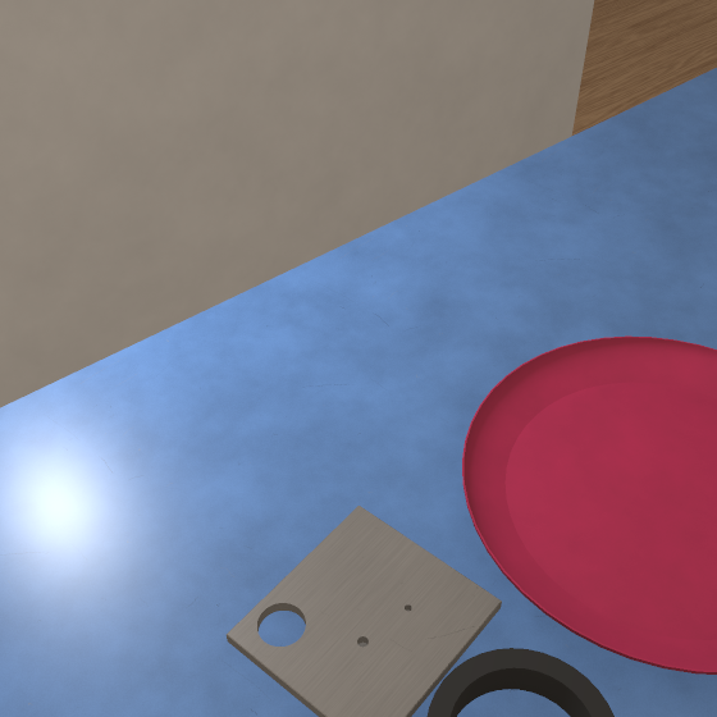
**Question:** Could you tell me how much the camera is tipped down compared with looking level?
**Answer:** 44°.

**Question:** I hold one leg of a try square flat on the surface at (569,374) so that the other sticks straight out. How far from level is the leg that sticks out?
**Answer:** 69°.

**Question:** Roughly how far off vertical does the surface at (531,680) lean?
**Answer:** 0°.

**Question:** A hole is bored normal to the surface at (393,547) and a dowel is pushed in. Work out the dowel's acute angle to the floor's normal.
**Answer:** 0°.

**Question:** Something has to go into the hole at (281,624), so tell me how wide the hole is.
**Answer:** 3 cm.

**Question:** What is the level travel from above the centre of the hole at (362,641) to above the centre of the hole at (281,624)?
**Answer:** 5 cm.

